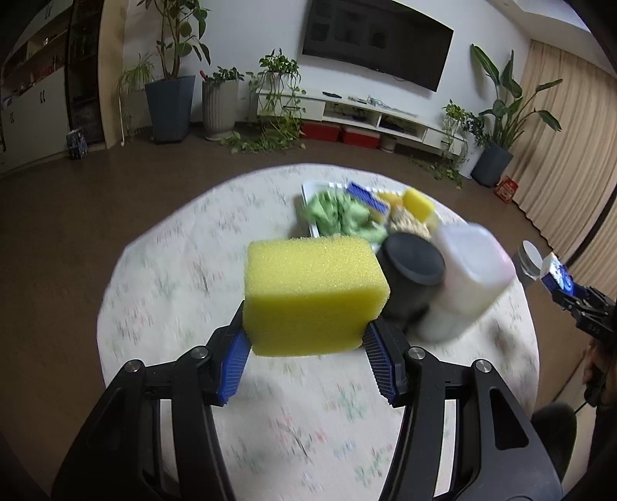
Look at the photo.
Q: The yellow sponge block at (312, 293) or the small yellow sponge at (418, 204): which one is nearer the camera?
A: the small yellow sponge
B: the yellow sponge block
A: B
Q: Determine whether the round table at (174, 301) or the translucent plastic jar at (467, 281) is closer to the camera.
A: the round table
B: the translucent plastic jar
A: B
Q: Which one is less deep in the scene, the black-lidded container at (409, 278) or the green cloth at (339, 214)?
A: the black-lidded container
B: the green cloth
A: A
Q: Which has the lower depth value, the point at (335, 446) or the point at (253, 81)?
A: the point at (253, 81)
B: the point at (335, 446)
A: B
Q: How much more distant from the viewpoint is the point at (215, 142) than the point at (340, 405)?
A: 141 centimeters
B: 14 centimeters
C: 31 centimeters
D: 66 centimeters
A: A
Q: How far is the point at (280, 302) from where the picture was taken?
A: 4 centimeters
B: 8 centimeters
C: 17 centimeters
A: B
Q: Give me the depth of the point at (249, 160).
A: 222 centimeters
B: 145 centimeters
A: B
